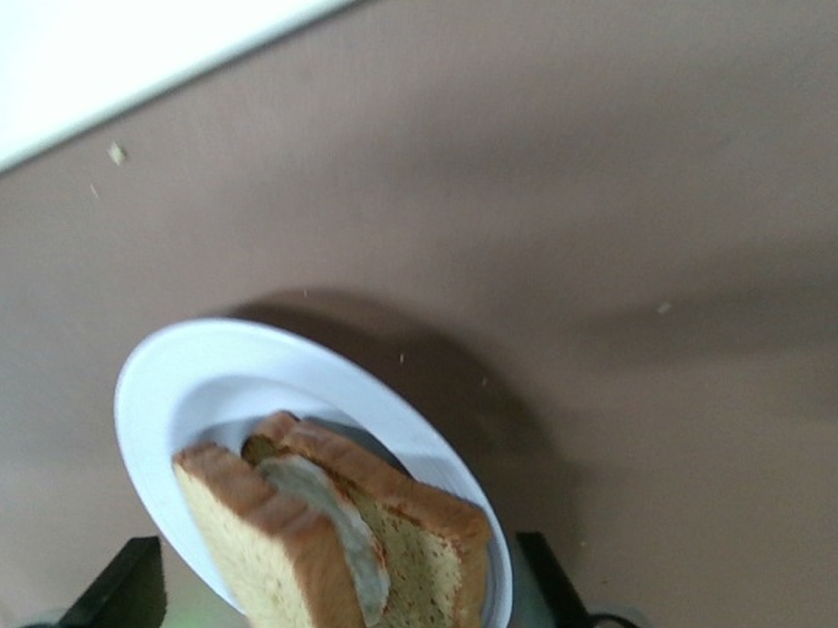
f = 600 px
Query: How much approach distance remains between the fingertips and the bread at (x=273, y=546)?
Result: 33mm
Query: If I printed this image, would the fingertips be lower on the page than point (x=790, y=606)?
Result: no
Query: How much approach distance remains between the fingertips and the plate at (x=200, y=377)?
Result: 117mm
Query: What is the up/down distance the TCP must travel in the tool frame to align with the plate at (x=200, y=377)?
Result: 22mm up
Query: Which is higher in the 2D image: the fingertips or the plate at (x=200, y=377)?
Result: the plate at (x=200, y=377)
